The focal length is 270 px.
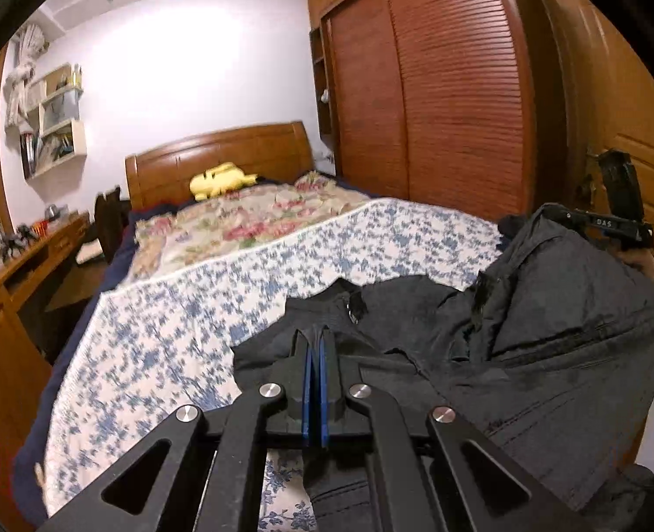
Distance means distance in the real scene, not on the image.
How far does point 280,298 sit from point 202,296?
22.2cm

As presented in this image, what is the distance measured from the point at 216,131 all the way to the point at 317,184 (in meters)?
0.872

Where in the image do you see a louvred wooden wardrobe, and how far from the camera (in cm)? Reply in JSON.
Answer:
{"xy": [445, 96], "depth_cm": 91.8}

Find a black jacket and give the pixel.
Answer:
(541, 350)

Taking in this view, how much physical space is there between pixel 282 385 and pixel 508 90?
1106 millimetres

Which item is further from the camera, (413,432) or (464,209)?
(464,209)

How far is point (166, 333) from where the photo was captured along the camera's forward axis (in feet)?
1.730

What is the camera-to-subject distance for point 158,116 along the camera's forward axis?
4.658 ft

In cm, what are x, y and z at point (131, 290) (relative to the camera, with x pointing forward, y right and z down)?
(72.4, -65.7, 8.0)

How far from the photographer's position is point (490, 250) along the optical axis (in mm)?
713

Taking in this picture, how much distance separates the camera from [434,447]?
0.057 metres

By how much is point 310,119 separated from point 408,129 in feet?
3.728

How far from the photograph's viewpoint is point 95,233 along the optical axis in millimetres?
1253

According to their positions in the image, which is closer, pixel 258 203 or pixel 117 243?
pixel 117 243

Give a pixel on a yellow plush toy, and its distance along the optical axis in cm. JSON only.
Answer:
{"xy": [220, 179], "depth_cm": 168.5}

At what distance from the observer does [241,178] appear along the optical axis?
1.749 meters

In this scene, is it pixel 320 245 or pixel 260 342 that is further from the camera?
pixel 320 245

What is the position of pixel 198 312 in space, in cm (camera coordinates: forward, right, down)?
(60.1, -31.5, 11.3)

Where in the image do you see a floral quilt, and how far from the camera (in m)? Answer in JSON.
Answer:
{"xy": [253, 223], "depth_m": 1.232}

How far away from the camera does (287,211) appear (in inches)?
53.28

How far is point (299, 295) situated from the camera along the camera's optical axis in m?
0.645

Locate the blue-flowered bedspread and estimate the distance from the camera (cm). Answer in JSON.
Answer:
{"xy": [183, 328], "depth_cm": 54.3}
